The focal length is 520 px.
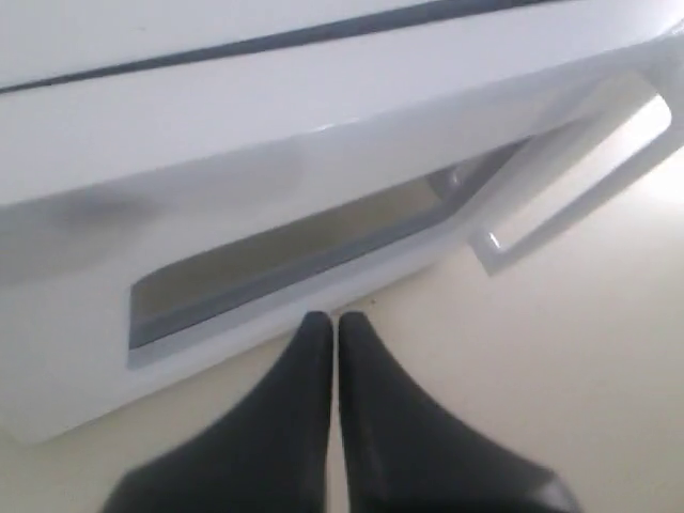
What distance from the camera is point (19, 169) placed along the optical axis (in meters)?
0.10

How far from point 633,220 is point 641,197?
0.04 m

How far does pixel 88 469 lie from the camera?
305 mm

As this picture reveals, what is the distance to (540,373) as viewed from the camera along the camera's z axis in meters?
0.43

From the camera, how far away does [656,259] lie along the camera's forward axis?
0.54 meters

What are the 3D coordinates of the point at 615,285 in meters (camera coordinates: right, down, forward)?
(0.259, 0.050, 0.500)

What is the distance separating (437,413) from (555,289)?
44.4cm

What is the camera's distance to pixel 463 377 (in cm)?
40.6

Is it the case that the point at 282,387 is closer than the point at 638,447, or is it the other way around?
the point at 282,387

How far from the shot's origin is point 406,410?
7.3 centimetres

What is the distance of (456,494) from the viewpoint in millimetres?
49

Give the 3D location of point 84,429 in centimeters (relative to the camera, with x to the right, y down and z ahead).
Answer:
(-15.0, 11.5, 31.3)

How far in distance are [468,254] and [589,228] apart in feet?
0.49

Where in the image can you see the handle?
(572, 166)

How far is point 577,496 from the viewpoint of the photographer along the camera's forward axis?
386 millimetres

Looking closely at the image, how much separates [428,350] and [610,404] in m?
0.16

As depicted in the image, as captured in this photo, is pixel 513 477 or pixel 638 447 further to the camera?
pixel 638 447

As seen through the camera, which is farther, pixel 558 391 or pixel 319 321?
pixel 558 391
